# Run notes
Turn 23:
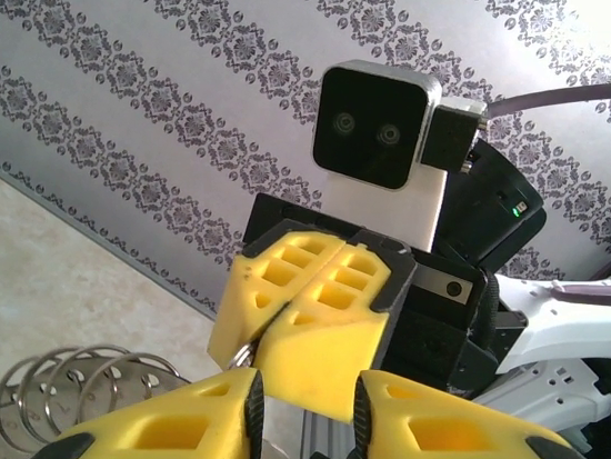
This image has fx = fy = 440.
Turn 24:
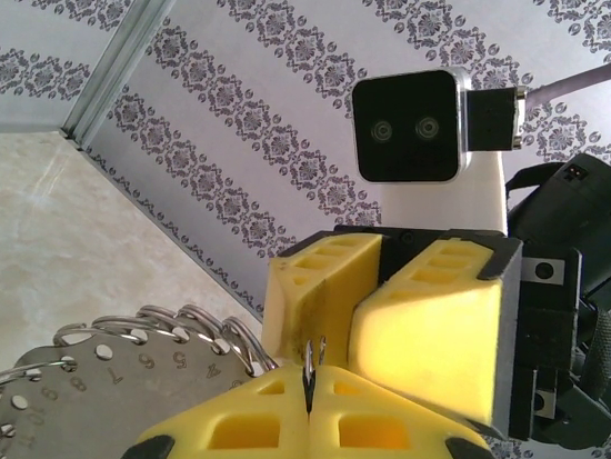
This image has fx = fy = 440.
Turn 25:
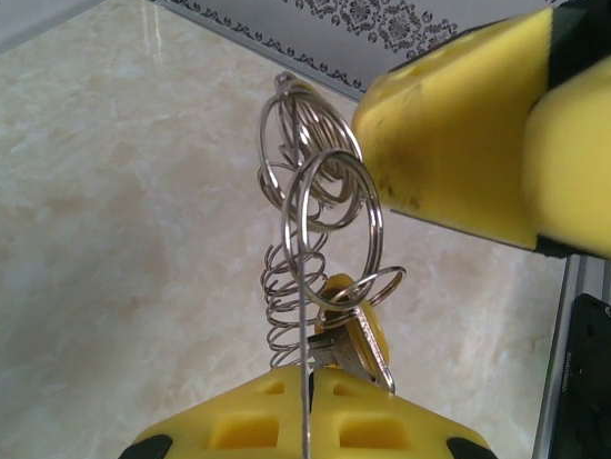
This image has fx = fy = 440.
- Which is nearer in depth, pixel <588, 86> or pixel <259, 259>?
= pixel <588, 86>
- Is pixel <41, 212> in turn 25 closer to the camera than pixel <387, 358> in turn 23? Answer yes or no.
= no
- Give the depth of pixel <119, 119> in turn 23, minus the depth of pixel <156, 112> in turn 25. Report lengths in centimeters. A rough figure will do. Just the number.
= 14
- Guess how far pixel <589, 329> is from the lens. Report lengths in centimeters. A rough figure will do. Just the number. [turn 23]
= 33
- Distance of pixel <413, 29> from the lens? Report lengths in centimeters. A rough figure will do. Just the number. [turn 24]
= 61
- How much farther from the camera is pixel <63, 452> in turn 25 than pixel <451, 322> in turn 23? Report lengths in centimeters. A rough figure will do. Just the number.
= 13
